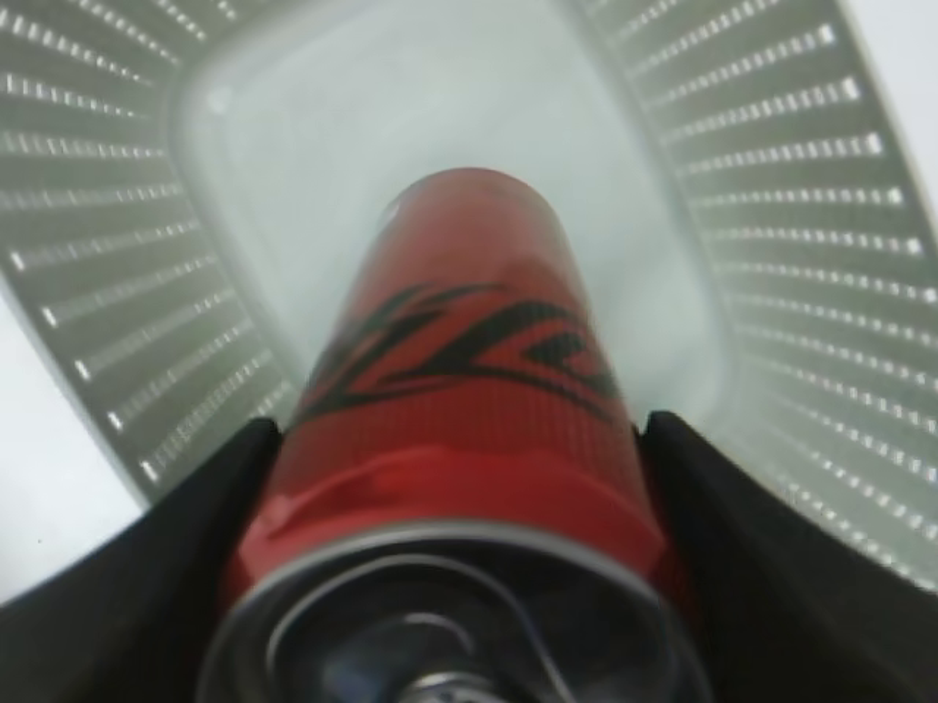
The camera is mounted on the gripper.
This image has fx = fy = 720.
### Determine how far the end effector tips are from the cola can at pixel (460, 366).
0.041 m

